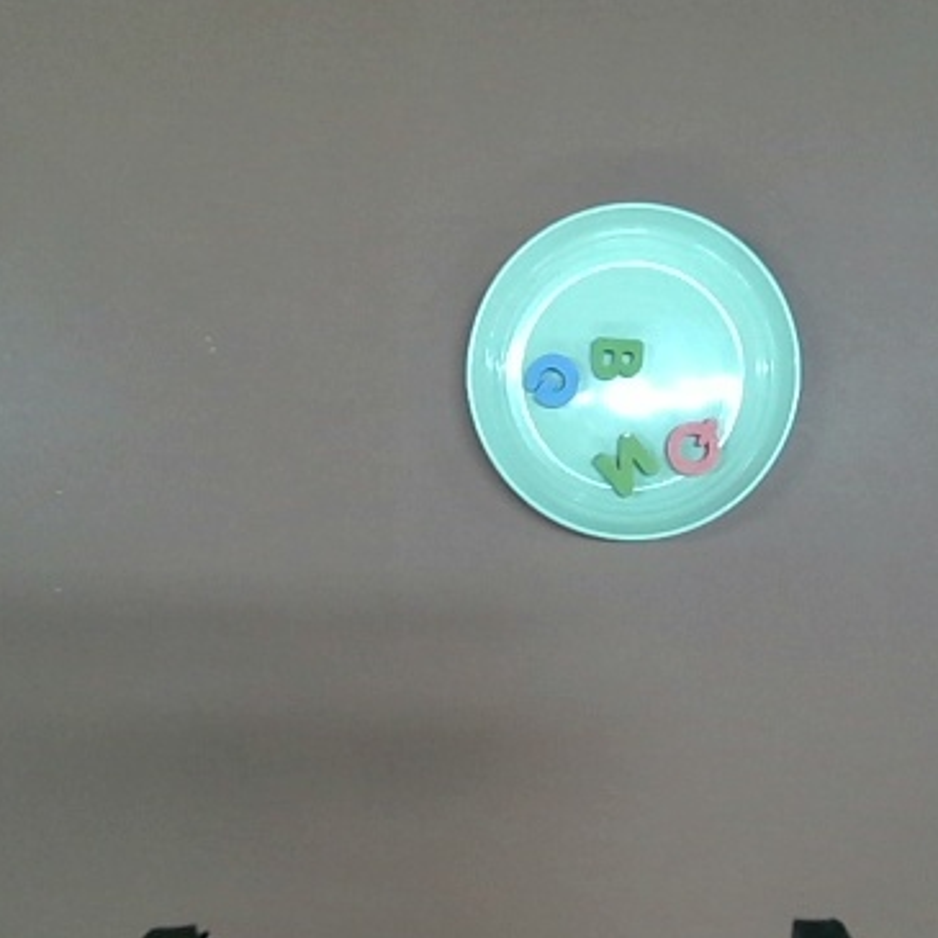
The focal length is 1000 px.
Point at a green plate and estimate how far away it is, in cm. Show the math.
Position in the image: (558, 458)
Opposite edges: (634, 204), (634, 540)
Size in the image = 540 - 204 = 336 px
Physical size ≈ 20.0 cm
Distance = focal length × physical size / size in the image = 1000 × 20.0 / 336 = 59.5 cm
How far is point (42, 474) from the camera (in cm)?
62.7
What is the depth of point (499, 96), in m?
0.600
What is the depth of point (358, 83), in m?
0.601
